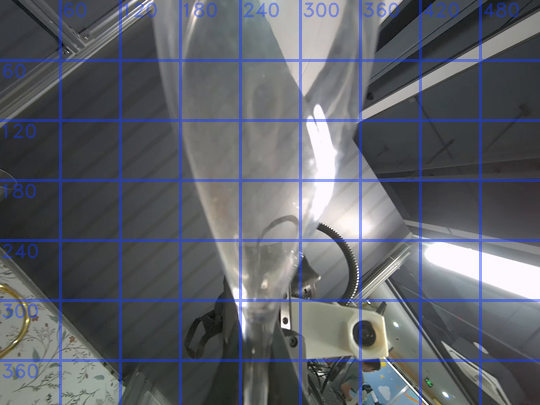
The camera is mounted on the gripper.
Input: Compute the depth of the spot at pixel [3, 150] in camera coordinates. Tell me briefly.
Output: Somewhere near 553 mm.
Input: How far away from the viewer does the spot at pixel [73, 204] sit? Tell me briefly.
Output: Looks like 591 mm.
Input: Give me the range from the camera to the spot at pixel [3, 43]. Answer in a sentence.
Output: I'd say 447 mm.
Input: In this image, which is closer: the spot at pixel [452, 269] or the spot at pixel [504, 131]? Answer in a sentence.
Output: The spot at pixel [452, 269] is closer.
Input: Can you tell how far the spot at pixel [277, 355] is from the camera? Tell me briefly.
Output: 71 mm or so.
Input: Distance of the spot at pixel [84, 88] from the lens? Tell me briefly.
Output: Around 582 mm.
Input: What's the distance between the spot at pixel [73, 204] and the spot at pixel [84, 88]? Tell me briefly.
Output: Best guess: 296 mm.
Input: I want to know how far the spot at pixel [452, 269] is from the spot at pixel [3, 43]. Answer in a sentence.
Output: I get 1162 mm.
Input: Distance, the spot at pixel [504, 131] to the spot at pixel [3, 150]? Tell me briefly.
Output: About 3252 mm apart.
